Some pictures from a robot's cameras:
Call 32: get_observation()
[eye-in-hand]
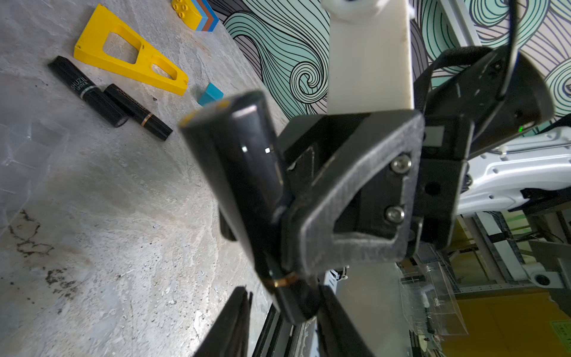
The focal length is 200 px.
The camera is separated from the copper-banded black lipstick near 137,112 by 249mm.
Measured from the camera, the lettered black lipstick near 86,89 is 216mm away.
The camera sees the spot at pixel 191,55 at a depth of 388mm.
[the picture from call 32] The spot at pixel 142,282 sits 201mm from the camera.
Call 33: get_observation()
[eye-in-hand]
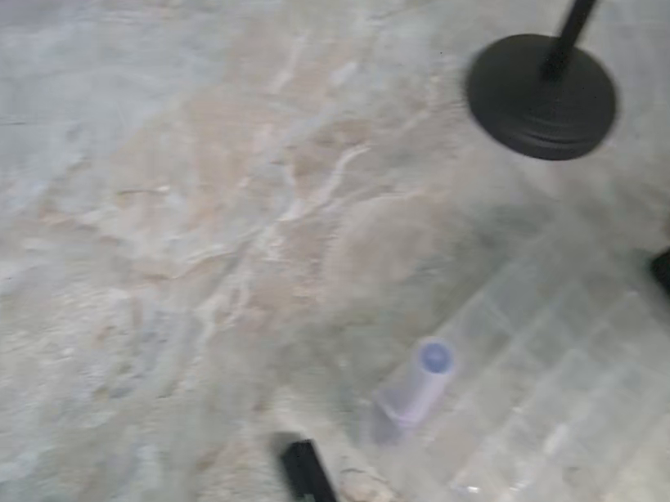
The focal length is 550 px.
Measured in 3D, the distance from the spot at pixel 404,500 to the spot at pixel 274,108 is 274mm.
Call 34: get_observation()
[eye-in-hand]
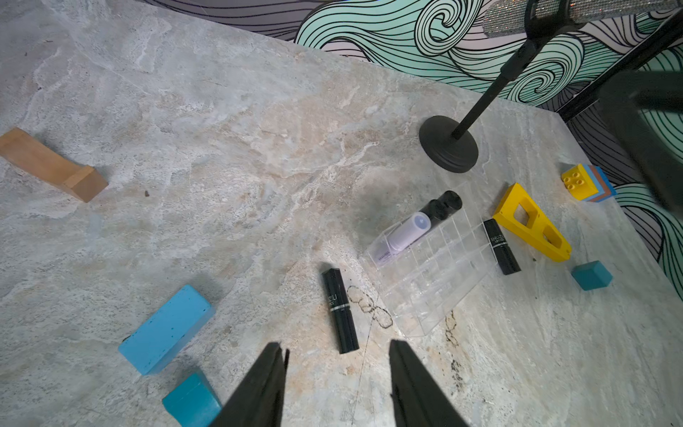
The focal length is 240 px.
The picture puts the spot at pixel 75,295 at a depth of 198mm.
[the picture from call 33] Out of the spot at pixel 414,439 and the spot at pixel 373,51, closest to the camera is the spot at pixel 414,439.
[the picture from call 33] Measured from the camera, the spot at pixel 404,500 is 274mm away.
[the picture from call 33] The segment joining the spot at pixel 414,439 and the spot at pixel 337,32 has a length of 320mm.
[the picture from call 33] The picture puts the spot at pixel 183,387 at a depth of 293mm.
